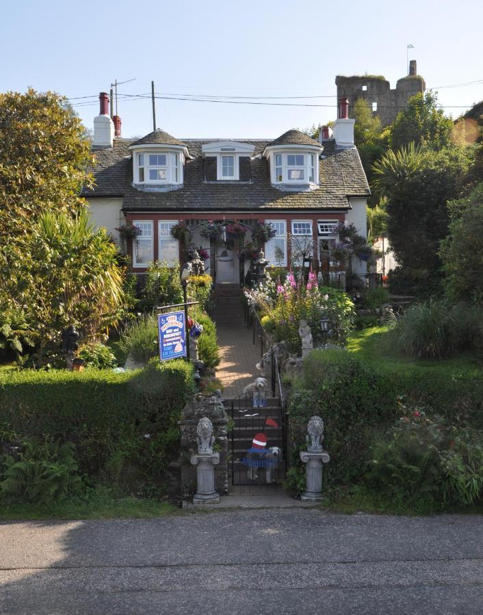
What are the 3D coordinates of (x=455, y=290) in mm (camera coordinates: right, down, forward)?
(4205, -330, 12625)

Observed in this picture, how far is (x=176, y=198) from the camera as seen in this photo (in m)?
23.1

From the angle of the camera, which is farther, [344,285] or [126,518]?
[344,285]

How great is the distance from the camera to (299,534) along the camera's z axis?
298 inches

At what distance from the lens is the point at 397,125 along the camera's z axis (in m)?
36.0

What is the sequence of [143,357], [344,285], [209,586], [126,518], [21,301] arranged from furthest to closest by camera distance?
[344,285] > [143,357] > [21,301] > [126,518] > [209,586]

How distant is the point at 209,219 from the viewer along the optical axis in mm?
22938

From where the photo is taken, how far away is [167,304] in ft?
60.6

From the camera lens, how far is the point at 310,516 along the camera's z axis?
26.7 feet

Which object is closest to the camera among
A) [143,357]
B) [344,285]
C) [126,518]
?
[126,518]

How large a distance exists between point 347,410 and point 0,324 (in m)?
9.28

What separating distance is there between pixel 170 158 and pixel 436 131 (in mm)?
17564

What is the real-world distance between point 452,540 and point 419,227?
15935 millimetres

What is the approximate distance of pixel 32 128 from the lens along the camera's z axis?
13633mm

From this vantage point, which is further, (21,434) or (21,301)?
(21,301)

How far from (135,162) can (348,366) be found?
54.3 ft

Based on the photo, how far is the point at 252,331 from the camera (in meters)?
19.2

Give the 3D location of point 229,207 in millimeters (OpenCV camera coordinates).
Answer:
(-427, -3571, 22875)

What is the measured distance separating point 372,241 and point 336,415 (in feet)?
67.1

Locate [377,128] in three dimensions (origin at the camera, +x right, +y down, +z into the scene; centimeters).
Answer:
(865, -1144, 4091)

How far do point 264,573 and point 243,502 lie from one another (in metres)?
2.11

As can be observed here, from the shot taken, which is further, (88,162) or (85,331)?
(88,162)

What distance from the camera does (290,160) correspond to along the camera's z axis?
23.8m
